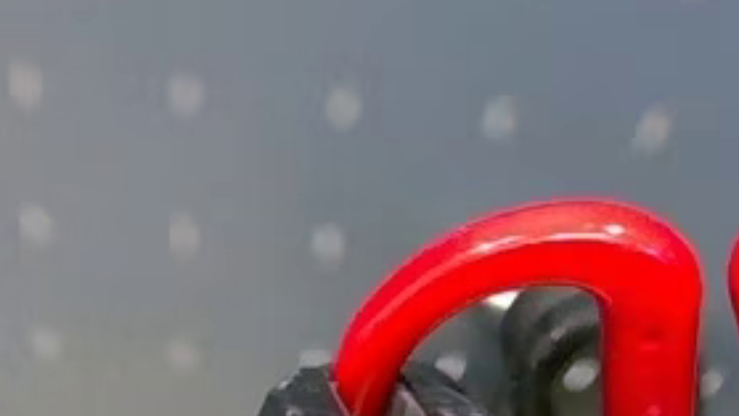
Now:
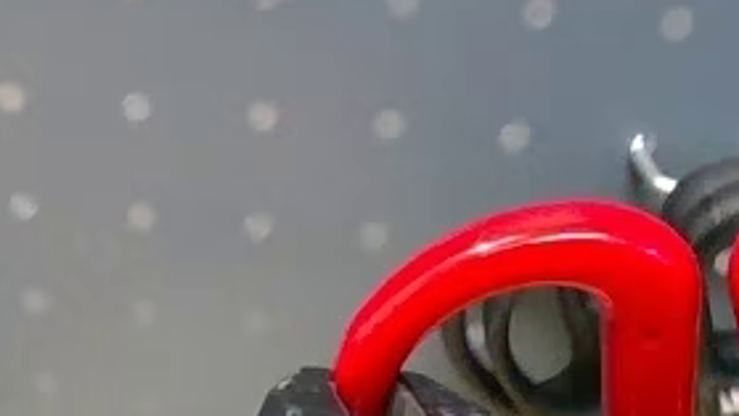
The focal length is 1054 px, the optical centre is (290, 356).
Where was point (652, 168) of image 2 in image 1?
hidden
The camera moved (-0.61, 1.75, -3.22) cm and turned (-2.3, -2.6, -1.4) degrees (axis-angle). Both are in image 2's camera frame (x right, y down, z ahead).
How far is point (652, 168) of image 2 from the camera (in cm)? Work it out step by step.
In image 1: hidden, so can't triangulate
Estimated depth ≈ 20.0 cm
